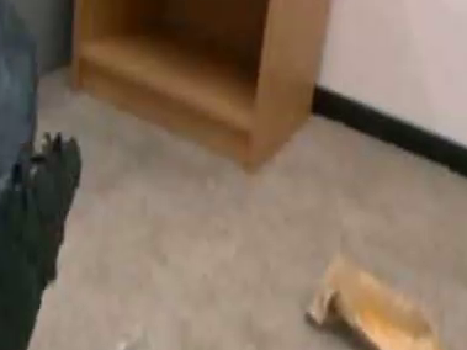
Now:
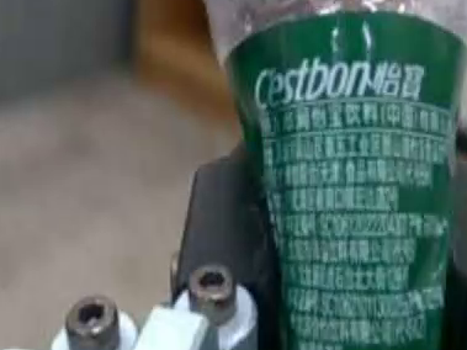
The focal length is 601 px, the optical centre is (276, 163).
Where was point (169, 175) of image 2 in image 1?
[119, 176]
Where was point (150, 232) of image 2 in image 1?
[111, 232]
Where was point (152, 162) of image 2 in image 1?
[101, 164]
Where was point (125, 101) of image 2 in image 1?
[66, 106]
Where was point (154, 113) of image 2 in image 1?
[96, 117]
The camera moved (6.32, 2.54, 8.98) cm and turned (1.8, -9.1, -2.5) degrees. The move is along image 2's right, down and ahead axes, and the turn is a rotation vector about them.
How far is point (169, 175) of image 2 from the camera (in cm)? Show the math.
Same point in image 1: (119, 176)
Lens distortion: small
Corrected for the turn = (119, 176) rotated by (-1.8, 9.1, 2.5) degrees = (217, 190)
Shift in x = 217 − 169 = 48 px
Pixels from centre = 217 − 276 = -59 px
Depth = (focal length × move right − pixels from centre × move ahead) ÷ shift = (601 × 6.32 − (-59) × 8.98) ÷ 48 = (3798.32 − (-529.82)) ÷ 48 = 4328.14 ÷ 48 = 90.2 cm
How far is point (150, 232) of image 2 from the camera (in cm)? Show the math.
Same point in image 1: (111, 232)
Lens distortion: small, but non-square pixels can throw off triangulation
Depth by eye ≈ 77.5 cm
